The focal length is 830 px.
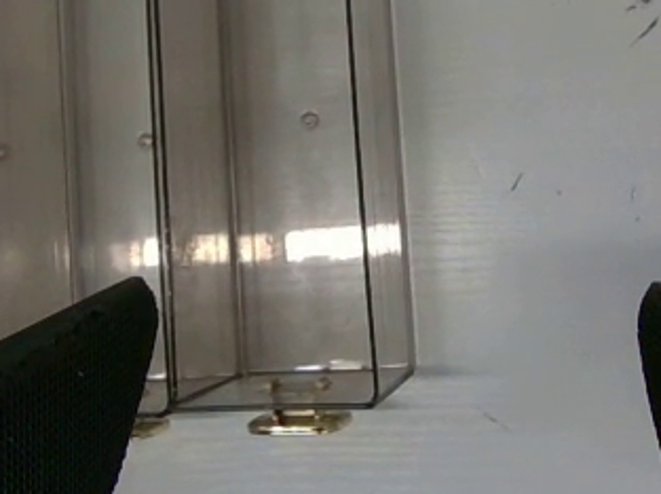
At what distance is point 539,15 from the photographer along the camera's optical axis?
33.0 centimetres

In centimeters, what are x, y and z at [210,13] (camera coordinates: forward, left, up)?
(37.4, 5.4, 10.5)

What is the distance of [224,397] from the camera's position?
326 mm

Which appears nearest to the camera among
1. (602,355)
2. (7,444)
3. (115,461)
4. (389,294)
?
(7,444)

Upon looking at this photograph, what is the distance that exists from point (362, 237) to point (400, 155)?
0.04 metres

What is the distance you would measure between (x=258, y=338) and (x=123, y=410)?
0.757 ft

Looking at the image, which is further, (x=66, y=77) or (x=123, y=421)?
(x=66, y=77)

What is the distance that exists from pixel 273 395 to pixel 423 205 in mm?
98

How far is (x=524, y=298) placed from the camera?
0.34m

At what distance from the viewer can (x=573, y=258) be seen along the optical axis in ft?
1.08

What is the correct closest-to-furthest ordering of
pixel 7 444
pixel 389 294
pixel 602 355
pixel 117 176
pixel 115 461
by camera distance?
pixel 7 444
pixel 115 461
pixel 602 355
pixel 389 294
pixel 117 176

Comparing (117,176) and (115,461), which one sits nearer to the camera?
(115,461)

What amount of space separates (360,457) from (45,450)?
0.847 feet

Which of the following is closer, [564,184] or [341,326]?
[564,184]

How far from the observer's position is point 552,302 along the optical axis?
0.33m

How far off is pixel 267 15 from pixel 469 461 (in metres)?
0.21

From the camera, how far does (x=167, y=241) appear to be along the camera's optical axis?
0.33 metres

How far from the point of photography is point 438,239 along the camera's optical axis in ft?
1.14

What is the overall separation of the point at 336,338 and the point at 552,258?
98 mm

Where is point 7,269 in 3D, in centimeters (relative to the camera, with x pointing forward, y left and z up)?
(41.2, 15.1, -1.0)

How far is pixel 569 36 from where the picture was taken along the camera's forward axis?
326mm

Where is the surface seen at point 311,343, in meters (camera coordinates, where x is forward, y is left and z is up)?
(0.364, 0.007, -0.041)

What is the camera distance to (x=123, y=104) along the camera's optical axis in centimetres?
39.0
